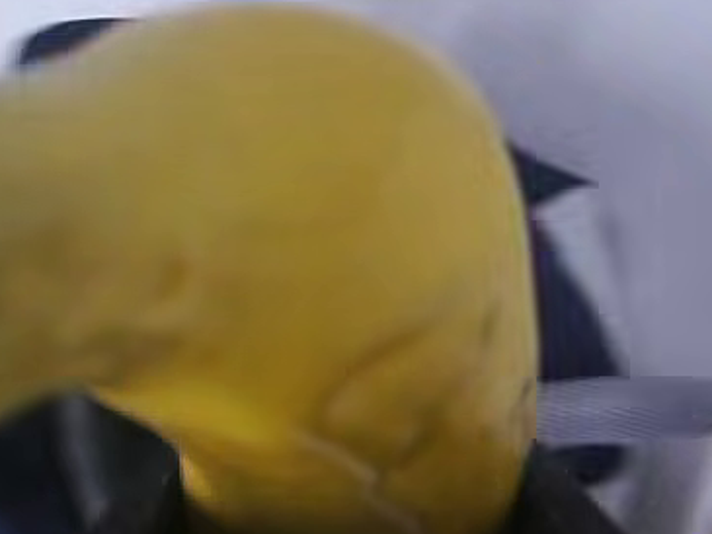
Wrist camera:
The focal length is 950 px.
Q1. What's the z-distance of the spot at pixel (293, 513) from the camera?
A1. about 9 cm

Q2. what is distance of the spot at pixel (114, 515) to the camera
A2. about 10 cm

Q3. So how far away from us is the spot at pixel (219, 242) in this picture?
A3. about 7 cm

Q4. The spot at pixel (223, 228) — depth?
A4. about 7 cm

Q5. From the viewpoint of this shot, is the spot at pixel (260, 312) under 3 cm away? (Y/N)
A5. N

